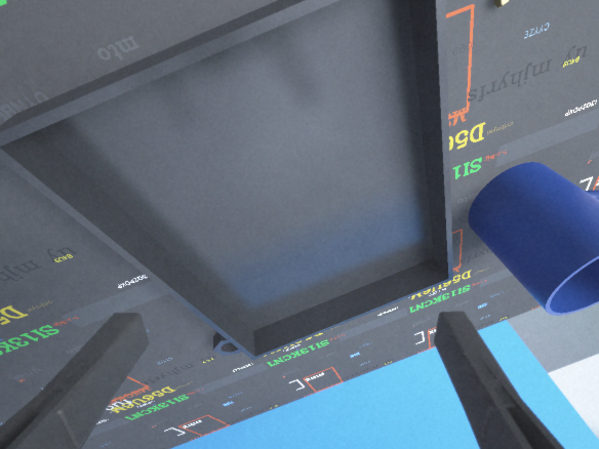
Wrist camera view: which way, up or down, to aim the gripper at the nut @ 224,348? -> The answer is down.
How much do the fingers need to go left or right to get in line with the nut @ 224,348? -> Should be 8.0 cm left.
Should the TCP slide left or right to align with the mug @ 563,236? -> Right, judging by the image.
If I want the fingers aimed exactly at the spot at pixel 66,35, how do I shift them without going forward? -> Go 9.2 cm left and 9.6 cm up.
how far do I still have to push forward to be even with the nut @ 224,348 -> 12.9 cm along the approach axis.
